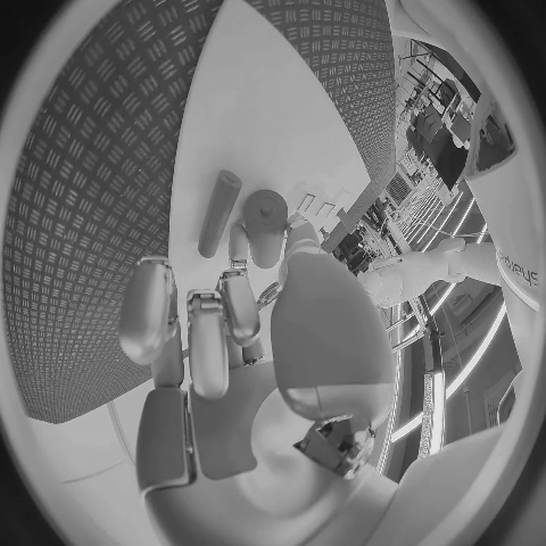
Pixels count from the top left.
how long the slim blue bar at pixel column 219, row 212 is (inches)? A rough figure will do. 2
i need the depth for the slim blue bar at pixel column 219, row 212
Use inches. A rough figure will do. 3
